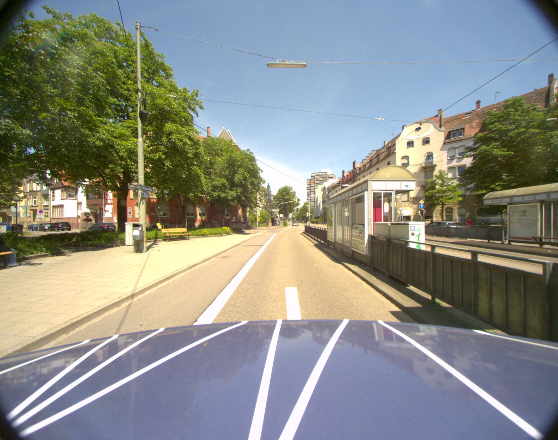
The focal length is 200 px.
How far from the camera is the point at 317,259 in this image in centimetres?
834

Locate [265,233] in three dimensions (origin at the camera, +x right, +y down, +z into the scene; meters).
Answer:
(-2.09, 1.58, 28.19)

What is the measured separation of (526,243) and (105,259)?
62.9 feet

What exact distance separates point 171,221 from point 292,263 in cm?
3146

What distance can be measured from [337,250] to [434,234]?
12057 mm

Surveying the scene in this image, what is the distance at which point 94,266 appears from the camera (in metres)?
6.52

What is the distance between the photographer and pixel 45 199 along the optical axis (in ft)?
147

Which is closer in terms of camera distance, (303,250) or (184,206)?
(303,250)

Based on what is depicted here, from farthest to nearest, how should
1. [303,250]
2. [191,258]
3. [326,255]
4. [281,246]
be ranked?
[281,246]
[303,250]
[326,255]
[191,258]

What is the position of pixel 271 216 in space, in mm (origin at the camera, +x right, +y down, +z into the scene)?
(-2530, -1494, 55972)

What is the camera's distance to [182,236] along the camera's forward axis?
538 inches

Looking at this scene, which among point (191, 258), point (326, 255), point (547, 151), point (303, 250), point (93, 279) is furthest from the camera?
point (547, 151)

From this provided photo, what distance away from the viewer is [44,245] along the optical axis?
25.1 ft

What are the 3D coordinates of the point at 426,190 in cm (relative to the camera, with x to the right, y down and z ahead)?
(2729, -587, 3655)

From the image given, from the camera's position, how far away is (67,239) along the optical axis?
38.8 feet

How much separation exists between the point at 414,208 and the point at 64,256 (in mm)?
45395

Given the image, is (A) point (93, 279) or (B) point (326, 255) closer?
(A) point (93, 279)

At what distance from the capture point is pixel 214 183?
19459 mm

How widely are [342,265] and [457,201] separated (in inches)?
1545

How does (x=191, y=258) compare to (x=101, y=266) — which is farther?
(x=191, y=258)

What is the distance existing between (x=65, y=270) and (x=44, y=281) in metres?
1.16

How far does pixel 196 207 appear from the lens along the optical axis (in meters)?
35.7

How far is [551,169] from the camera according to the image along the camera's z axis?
48.9ft
